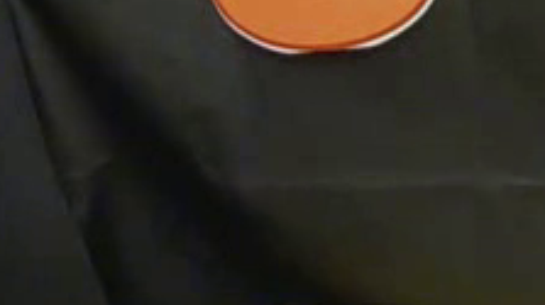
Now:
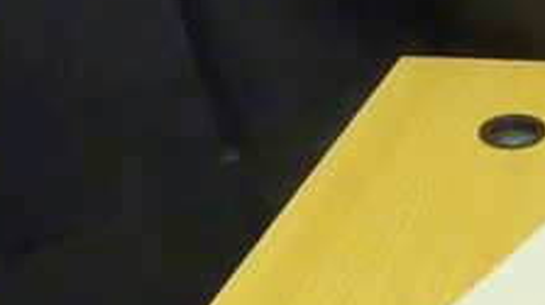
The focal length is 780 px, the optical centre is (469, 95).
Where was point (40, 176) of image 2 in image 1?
out of view
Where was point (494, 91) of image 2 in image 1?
out of view
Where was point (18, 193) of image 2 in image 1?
out of view
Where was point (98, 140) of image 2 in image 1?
out of view
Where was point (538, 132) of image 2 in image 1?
out of view
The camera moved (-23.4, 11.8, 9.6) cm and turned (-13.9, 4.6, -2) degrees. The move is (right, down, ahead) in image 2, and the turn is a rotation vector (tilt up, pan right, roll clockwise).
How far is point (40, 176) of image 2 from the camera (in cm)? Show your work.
Same point in image 1: out of view, so can't triangulate
Depth: about 70.4 cm
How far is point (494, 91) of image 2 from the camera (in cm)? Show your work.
Same point in image 1: out of view, so can't triangulate
Depth: about 69.0 cm
